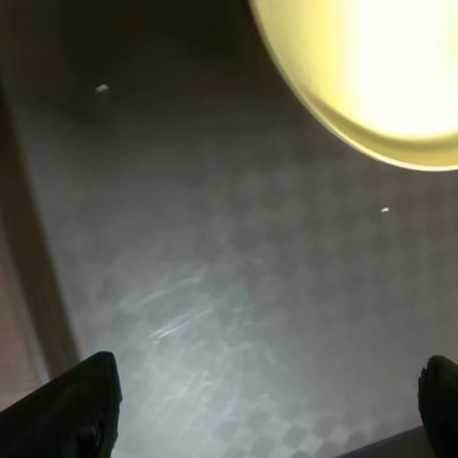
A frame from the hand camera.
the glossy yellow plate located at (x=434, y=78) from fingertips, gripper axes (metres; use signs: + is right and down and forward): [0.082, -0.050, 0.147]
